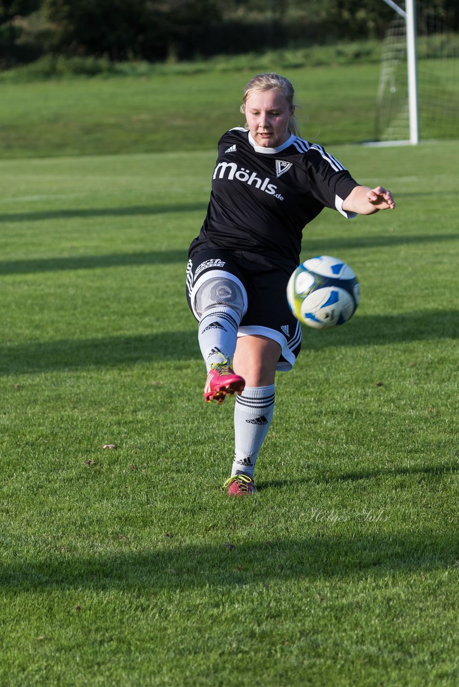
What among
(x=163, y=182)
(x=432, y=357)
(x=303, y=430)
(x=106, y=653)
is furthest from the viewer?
(x=163, y=182)

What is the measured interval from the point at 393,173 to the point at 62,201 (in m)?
12.3

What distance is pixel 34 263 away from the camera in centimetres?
2812

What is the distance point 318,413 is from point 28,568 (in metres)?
5.22

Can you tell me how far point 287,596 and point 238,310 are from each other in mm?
2361

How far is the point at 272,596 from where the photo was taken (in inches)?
289

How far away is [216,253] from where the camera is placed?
9922 millimetres

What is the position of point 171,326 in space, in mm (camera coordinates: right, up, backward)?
(-589, 173, -19359)

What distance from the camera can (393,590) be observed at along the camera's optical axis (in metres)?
7.41

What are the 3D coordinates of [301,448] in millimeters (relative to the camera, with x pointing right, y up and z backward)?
(433, -629, -11375)

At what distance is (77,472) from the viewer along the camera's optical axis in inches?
416

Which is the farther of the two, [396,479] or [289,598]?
[396,479]

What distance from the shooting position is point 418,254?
27.4 metres

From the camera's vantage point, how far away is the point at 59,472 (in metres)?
10.6

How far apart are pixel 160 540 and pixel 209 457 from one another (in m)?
2.64

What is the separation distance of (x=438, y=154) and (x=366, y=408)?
5467 centimetres

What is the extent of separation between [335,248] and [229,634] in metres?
22.7

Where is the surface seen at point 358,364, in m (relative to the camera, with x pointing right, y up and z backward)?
(1.08, -0.17, -15.91)

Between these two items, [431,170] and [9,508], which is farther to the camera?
[431,170]

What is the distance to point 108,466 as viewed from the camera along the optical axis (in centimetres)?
1080

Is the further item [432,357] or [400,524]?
[432,357]

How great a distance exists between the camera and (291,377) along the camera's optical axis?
50.2ft

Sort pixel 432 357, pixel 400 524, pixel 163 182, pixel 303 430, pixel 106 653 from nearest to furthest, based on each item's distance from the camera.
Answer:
pixel 106 653, pixel 400 524, pixel 303 430, pixel 432 357, pixel 163 182
